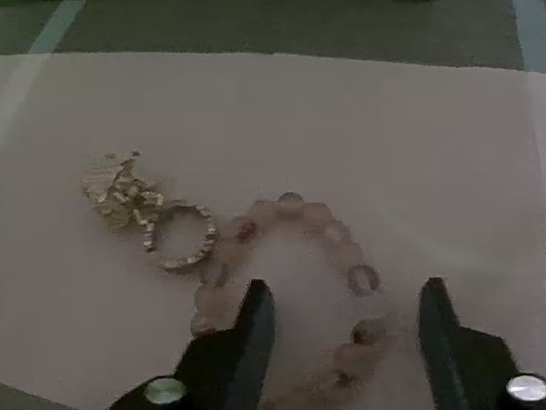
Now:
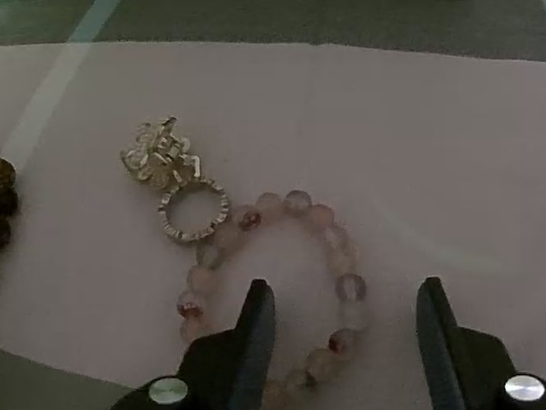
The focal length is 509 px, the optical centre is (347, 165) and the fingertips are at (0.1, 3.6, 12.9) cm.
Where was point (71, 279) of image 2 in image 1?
[21, 297]
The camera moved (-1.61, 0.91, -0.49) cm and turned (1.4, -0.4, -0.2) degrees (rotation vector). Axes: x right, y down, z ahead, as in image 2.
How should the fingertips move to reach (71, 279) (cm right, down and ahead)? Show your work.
In image 1: (21, 297)
Lens distortion: too large to triangulate
Depth ≈ 13.3 cm
Right of the camera ≈ -8.3 cm
Down from the camera ≈ 3.4 cm
From the fingertips = (right, down, depth) - fingertips = (-8.3, 3.4, 13.3) - (0.1, 3.6, 12.9) = (-8.4, -0.2, 0.4) cm
Between the fingers? no
